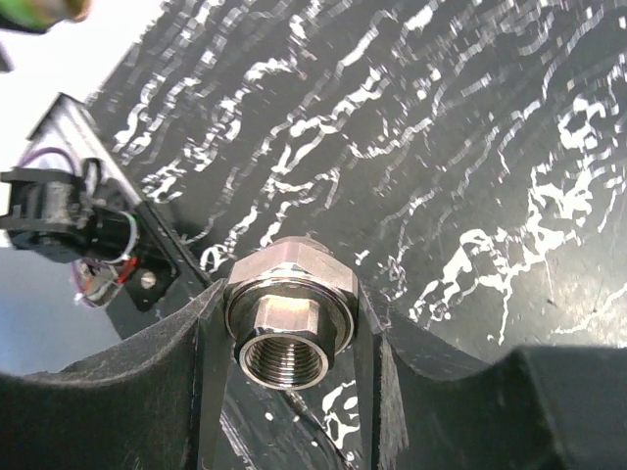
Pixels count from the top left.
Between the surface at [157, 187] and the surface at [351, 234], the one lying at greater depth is the surface at [157, 187].
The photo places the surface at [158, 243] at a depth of twenty inches.
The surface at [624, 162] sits twelve inches from the camera.
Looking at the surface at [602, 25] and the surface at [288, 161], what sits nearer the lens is the surface at [602, 25].
